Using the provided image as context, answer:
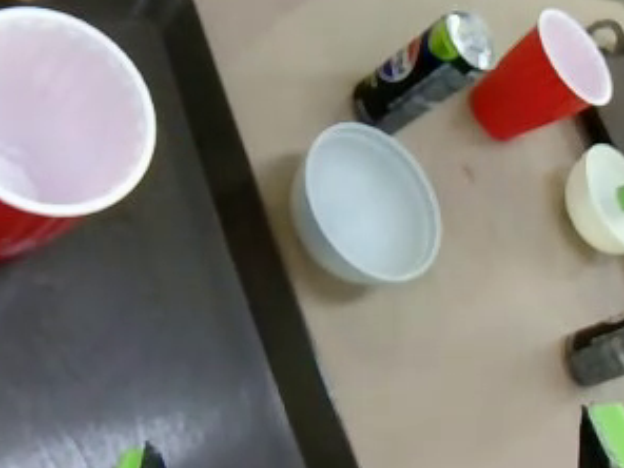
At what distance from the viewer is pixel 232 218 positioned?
0.474 m

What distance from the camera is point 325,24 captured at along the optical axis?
2.018ft

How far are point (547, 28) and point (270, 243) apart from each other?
0.343 m

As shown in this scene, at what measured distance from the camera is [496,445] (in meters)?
0.549

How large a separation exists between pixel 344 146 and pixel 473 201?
17.2 cm

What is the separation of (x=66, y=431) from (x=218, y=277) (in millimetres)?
137

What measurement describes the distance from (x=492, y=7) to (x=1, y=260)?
2.036 feet

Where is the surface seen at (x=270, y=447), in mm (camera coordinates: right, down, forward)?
(-24, 126, 437)

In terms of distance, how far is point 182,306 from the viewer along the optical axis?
0.439 metres

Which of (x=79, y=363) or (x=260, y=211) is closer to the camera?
(x=79, y=363)

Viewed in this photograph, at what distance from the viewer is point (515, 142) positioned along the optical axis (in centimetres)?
72.4

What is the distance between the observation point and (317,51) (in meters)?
0.596

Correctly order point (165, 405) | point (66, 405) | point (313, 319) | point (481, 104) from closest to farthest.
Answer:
point (66, 405), point (165, 405), point (313, 319), point (481, 104)

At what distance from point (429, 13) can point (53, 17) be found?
478mm

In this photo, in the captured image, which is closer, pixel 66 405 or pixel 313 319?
pixel 66 405

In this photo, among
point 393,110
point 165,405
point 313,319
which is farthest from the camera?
point 393,110

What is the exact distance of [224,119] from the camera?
48.0cm

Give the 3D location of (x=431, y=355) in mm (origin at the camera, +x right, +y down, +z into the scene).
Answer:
(85, 89, 546)

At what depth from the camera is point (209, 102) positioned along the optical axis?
0.485m

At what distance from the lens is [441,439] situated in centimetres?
52.0

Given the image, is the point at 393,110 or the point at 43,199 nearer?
the point at 43,199

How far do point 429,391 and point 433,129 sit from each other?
0.771 feet

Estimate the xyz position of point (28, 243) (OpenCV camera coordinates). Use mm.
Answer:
(-132, 6, 340)
